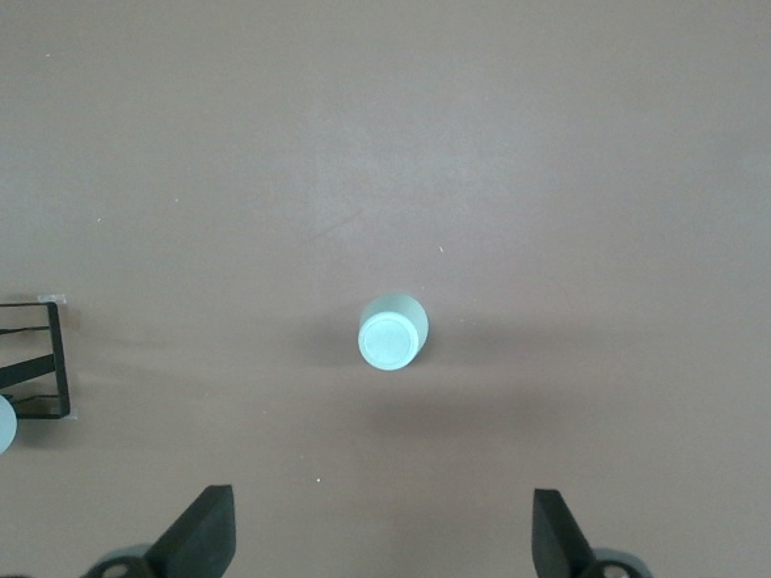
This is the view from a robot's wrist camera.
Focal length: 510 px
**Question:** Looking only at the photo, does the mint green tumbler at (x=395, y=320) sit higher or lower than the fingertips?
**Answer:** Higher

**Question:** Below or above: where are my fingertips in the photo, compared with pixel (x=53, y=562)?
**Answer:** Above

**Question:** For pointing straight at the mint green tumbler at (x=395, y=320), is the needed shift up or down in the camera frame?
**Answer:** Up

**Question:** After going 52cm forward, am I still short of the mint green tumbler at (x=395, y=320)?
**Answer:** No

